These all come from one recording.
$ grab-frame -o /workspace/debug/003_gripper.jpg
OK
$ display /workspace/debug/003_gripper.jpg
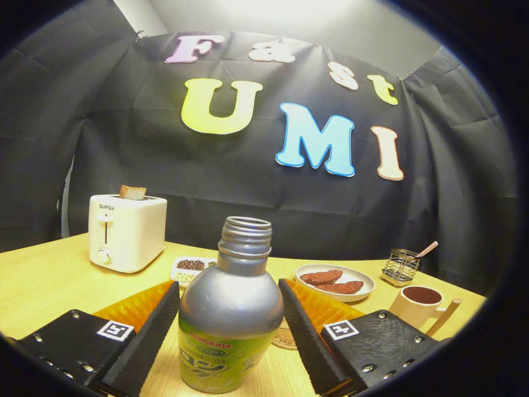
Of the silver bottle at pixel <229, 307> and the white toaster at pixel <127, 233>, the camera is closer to the silver bottle.
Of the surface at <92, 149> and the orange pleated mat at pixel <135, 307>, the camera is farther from the surface at <92, 149>.
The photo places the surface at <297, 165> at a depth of 67.4 cm.
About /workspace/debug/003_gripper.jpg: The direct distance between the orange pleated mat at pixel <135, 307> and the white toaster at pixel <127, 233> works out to 25.7 cm.
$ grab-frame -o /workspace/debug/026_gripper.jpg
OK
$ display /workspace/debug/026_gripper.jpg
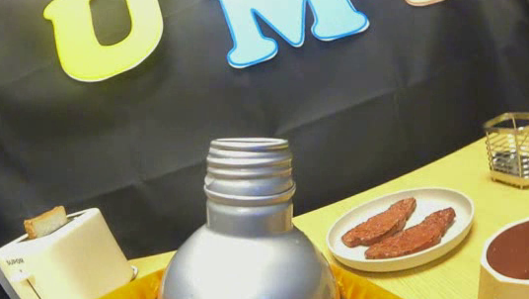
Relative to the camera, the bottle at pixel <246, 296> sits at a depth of 8.7 cm.
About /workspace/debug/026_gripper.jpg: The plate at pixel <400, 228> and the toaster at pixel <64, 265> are 41.7 cm apart.
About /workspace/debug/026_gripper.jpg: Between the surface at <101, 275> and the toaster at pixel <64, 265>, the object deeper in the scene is the surface at <101, 275>.
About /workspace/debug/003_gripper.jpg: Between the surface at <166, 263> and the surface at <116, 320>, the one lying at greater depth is the surface at <166, 263>.
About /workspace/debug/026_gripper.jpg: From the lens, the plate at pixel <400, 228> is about 36.7 cm away.
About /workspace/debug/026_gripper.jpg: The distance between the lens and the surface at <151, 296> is 11.0 cm.
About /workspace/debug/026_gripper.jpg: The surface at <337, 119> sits 63.2 cm from the camera.
